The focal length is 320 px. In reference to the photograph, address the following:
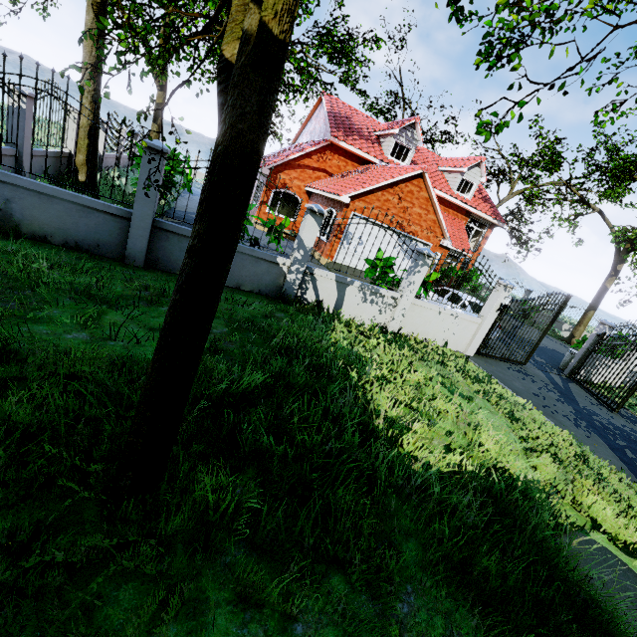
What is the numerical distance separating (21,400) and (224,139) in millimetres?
2816

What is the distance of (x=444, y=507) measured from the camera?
3.36m

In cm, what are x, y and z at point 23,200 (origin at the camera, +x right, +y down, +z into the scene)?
(-520, -208, 562)

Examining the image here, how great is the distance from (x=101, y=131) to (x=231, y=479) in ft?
52.7

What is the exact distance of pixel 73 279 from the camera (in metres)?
4.50

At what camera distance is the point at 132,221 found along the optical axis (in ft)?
20.1

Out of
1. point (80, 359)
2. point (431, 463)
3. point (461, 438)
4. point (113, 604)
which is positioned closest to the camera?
point (113, 604)

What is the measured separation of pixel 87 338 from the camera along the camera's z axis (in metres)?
3.74

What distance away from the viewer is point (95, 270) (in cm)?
541

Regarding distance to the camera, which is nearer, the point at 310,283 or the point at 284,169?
the point at 310,283

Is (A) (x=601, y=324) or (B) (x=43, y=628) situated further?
(A) (x=601, y=324)

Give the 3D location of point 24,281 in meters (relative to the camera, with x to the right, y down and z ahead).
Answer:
(-4.03, -0.51, 4.36)

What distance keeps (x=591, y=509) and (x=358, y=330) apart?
486 centimetres

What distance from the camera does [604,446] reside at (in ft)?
24.7

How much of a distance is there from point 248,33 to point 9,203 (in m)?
6.53

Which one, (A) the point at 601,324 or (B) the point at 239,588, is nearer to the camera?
(B) the point at 239,588

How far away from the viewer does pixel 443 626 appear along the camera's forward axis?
91.1 inches

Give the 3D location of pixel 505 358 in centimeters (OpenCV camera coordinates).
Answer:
(667, 144, 1138)

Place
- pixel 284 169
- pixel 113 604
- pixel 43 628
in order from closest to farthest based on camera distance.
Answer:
1. pixel 43 628
2. pixel 113 604
3. pixel 284 169

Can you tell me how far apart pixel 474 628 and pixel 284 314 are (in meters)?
5.46

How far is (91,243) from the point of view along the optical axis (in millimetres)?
6191

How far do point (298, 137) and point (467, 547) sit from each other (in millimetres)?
29947

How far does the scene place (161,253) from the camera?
261 inches
